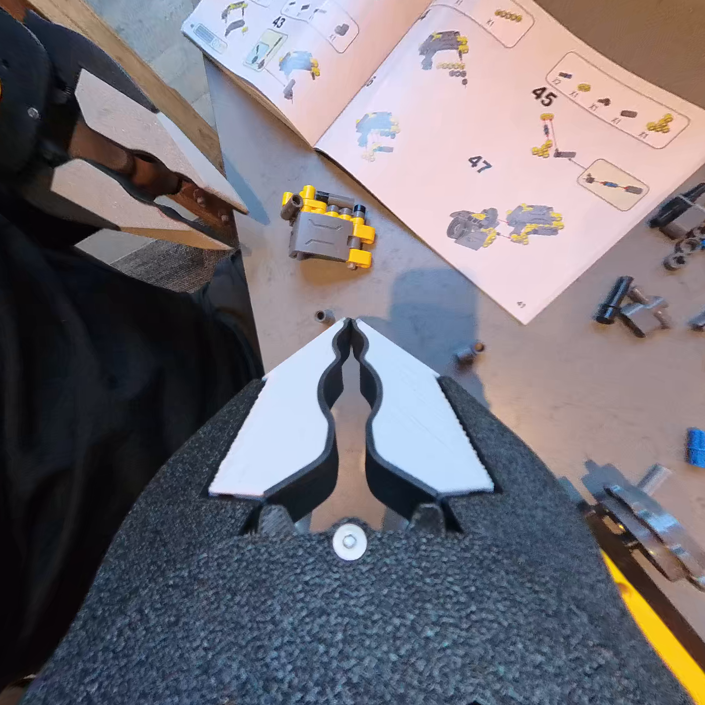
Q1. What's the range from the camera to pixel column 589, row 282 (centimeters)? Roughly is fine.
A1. 15

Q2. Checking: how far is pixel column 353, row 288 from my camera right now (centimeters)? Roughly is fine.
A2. 19

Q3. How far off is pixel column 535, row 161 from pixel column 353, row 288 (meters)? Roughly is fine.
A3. 0.12

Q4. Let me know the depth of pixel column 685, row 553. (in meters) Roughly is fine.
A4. 0.10

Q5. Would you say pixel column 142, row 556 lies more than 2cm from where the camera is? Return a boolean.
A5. true

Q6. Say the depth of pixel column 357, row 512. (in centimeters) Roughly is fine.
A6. 18

